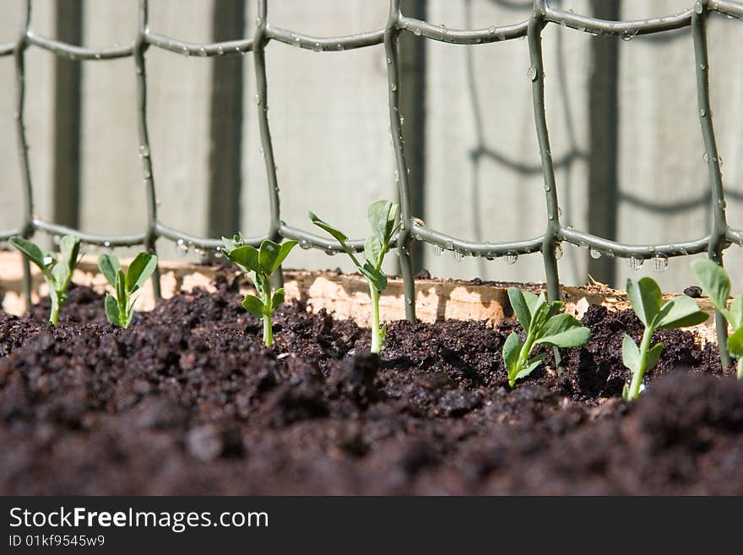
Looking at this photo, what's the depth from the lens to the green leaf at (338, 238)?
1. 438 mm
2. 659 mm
1. 438 mm
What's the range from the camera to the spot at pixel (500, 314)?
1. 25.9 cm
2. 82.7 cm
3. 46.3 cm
3. 46.3 cm
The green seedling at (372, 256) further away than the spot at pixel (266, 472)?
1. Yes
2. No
1. Yes
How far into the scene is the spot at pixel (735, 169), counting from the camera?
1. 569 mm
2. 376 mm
1. 569 mm
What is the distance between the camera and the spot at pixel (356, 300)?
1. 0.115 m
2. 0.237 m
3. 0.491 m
3. 0.491 m
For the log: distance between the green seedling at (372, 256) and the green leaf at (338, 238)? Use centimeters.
1.4 cm.
